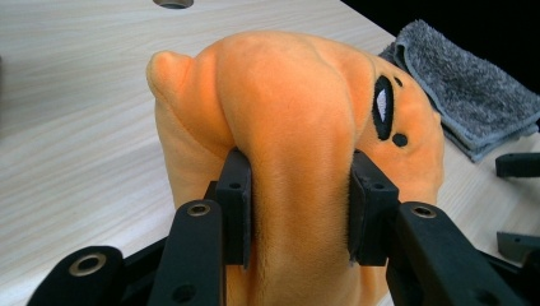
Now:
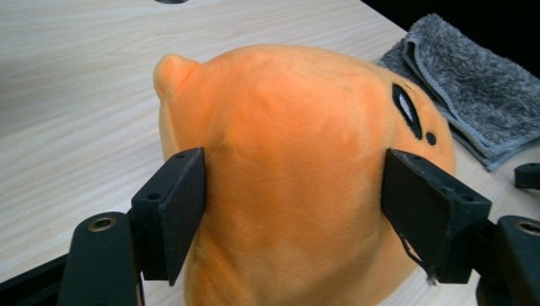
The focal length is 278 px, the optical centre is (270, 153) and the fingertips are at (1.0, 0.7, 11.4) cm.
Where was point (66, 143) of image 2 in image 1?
[84, 136]
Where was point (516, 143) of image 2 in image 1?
[496, 136]
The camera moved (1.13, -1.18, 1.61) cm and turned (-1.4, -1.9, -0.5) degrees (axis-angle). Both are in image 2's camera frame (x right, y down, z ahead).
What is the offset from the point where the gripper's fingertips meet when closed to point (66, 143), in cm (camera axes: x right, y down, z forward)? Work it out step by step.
In image 1: (84, 136)
Lens distortion: small
With the camera's turn undone = (84, 136) rotated by (1.4, 1.9, 0.5) degrees = (97, 128)
Parallax in x = 97 − 66 = 31 px
Pixels from centre = 97 − 270 = -173 px
Depth = (focal length × move right − pixels from centre × move ahead) / parallax = (278 × 1.13 − (-173) × 1.61) / 31 = (314.14 − (-278.53)) / 31 = 592.67 / 31 = 19.1 cm
Right of the camera ≈ -14.2 cm
Down from the camera ≈ -0.7 cm
Offset = (right, down, depth) − fingertips = (-14.2, -0.7, 19.1) − (1.0, 0.7, 11.4) = (-15.2, -1.4, 7.7) cm
Between the fingers? no
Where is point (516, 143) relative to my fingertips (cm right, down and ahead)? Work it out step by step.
In image 1: (496, 136)
Lens distortion: small
With the camera's turn undone = (496, 136) rotated by (1.4, 1.9, 0.5) degrees = (512, 131)
Parallax in y = 131 − 143 = -12 px
Pixels from centre = 131 − 153 = -22 px
Depth = (focal length × move down − pixels from centre × move ahead) / parallax = (278 × (-1.18) − (-22) × 1.61) / (-12) = (-328.04 − (-35.42)) / (-12) = -292.62 / (-12) = 24.4 cm
Right of the camera ≈ 21.9 cm
Down from the camera ≈ -0.9 cm
Offset = (right, down, depth) − fingertips = (21.9, -0.9, 24.4) − (1.0, 0.7, 11.4) = (20.9, -1.6, 13.0) cm
Between the fingers? no
